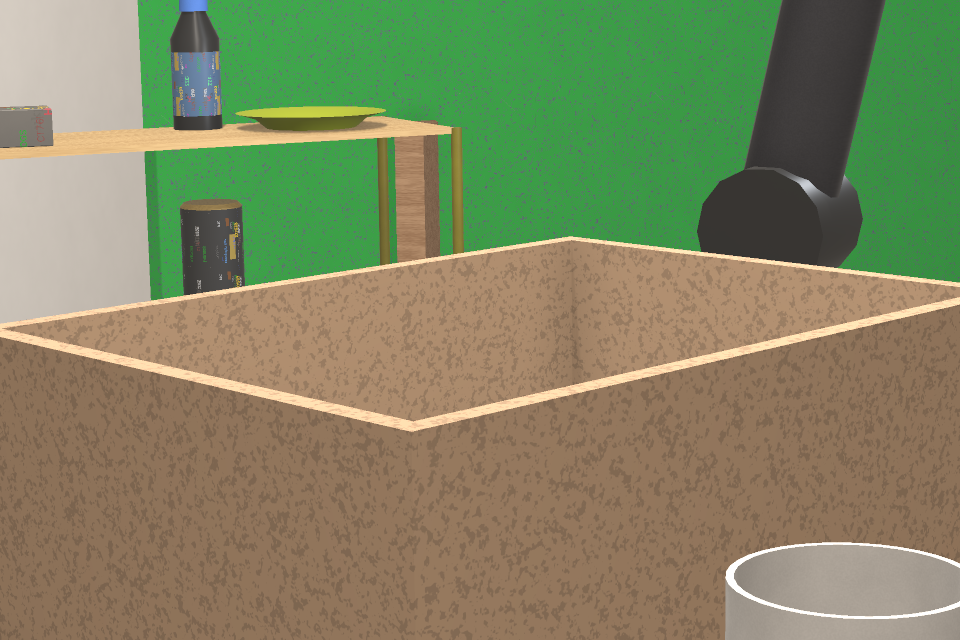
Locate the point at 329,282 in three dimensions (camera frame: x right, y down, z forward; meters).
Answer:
(-0.078, -0.019, 1.045)

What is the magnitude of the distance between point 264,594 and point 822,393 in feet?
0.853

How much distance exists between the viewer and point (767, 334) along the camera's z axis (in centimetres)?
107.5

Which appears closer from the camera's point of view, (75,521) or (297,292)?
(75,521)

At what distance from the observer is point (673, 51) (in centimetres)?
394.2

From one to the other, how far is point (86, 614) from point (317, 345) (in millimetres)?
225

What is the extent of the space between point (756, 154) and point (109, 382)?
60.0cm

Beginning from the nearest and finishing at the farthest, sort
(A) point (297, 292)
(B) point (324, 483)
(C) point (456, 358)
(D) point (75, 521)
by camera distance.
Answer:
(B) point (324, 483), (D) point (75, 521), (A) point (297, 292), (C) point (456, 358)

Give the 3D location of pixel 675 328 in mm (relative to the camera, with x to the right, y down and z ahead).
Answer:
(109, 5, 1122)

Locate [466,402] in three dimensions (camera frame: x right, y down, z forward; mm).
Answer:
(-8, 46, 1125)

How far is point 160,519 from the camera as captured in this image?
81.9 centimetres

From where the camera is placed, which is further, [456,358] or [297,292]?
[456,358]

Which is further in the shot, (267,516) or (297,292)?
(297,292)

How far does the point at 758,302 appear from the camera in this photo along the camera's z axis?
1.077 meters

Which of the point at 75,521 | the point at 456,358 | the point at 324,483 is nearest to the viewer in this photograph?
the point at 324,483

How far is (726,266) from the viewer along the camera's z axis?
1089 mm

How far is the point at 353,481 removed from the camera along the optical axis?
72.6 centimetres

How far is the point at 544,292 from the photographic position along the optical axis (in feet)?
3.804

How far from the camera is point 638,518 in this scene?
79.1 centimetres

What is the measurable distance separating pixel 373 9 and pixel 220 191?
436 millimetres

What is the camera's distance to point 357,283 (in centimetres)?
105.8

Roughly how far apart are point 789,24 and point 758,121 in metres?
0.067

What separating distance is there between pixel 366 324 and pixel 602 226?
288.6 cm
